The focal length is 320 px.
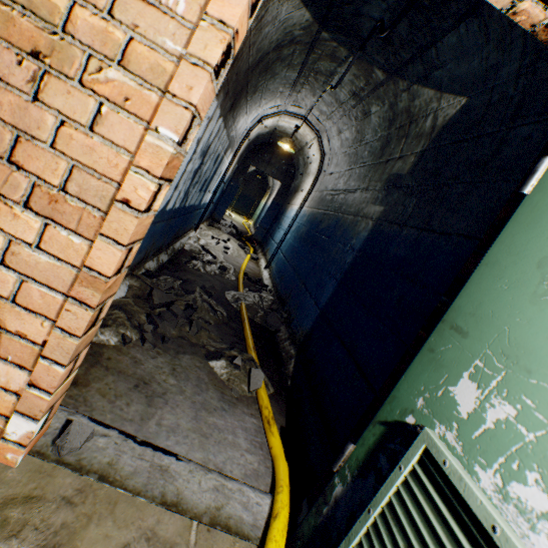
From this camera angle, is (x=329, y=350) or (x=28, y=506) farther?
(x=329, y=350)

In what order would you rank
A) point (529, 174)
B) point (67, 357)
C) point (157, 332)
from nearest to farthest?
point (67, 357), point (529, 174), point (157, 332)

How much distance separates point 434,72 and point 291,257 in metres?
3.15

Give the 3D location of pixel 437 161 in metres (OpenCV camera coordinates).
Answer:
(1.23, -0.85, 2.44)

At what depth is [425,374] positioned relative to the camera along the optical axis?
1124 millimetres

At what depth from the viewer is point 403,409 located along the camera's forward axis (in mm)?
1139

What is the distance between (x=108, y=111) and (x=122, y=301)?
5.61 feet

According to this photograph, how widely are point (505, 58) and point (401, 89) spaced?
4.25ft

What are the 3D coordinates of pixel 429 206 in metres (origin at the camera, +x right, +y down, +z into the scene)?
(1.07, -0.47, 2.26)

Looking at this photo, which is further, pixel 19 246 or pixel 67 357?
pixel 67 357

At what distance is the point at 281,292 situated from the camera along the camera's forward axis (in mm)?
4783

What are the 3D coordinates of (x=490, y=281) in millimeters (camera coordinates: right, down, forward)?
(693, 19, 1065)

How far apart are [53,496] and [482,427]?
52.4 inches

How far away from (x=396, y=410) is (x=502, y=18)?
2349 millimetres

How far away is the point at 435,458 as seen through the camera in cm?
91

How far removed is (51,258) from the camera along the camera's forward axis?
96cm

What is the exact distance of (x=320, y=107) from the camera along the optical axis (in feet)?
17.1

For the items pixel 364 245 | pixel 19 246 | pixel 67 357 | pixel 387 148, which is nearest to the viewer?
pixel 19 246

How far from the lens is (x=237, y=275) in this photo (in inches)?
211

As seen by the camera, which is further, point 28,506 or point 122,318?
point 122,318

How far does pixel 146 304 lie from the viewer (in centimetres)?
259

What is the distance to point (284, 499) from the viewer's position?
1518 millimetres

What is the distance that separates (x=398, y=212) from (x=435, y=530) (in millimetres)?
2208
